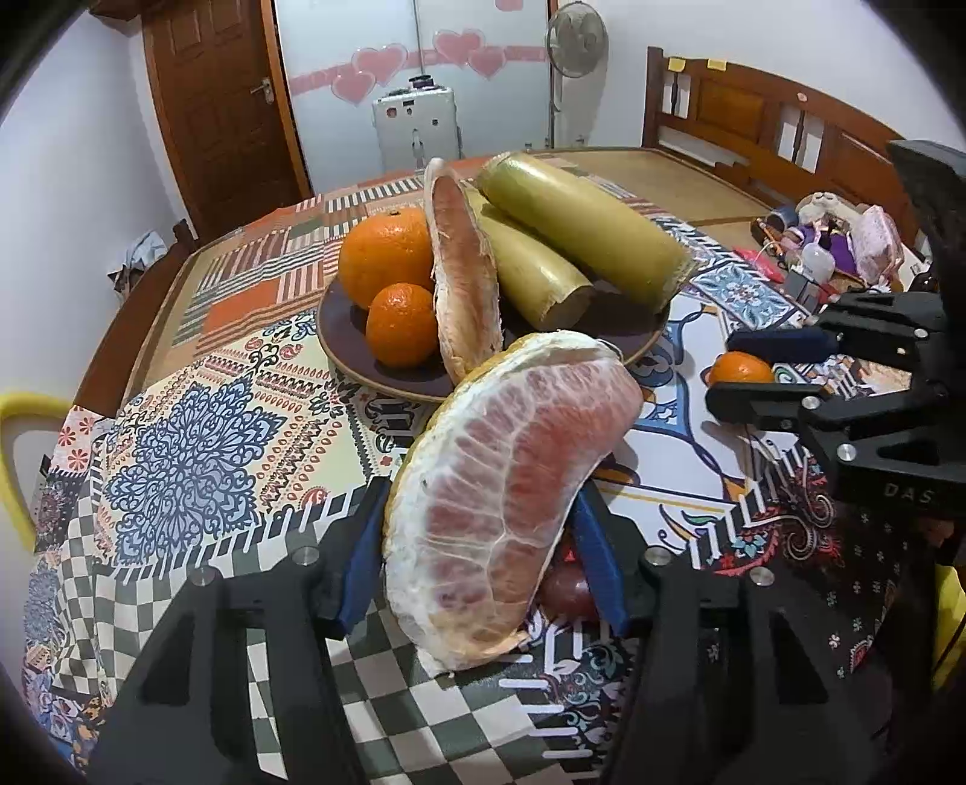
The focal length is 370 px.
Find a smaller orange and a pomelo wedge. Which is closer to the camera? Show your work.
Smaller orange: at (401, 326), depth ≈ 14.4 cm
Pomelo wedge: at (500, 459), depth ≈ 10.1 cm
Comparison: 10.1 < 14.4
Closer: pomelo wedge
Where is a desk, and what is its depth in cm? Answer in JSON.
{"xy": [182, 459], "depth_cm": 15.6}
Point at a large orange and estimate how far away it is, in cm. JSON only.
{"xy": [387, 254], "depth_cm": 16.2}
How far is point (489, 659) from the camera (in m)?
0.086
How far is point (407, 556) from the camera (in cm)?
8.8
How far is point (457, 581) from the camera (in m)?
0.089
